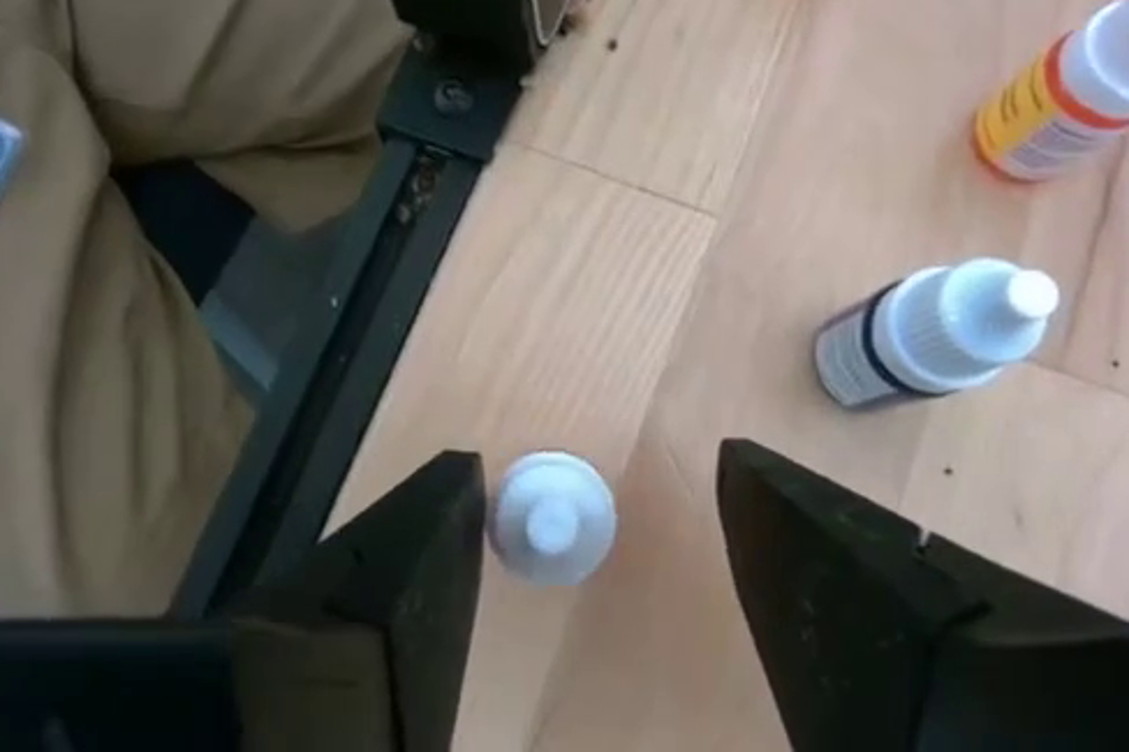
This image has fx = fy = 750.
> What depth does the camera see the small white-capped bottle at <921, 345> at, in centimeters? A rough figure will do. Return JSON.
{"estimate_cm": 10}
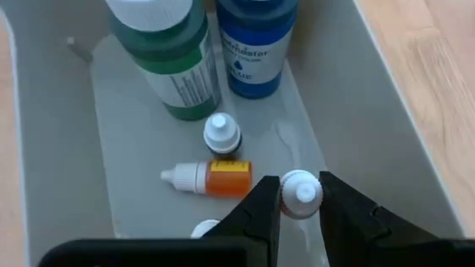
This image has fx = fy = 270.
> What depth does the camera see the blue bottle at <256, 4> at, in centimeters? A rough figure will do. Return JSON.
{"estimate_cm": 10}
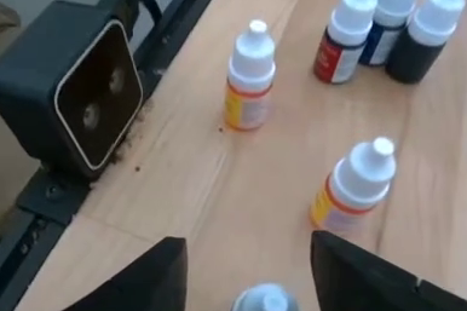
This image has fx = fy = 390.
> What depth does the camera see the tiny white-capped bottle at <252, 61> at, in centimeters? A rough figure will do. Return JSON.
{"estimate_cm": 14}
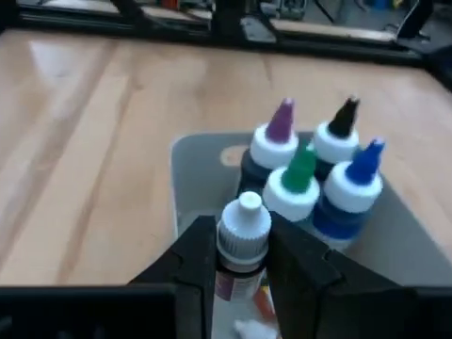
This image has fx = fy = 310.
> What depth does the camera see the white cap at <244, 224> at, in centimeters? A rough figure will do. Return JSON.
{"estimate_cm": 9}
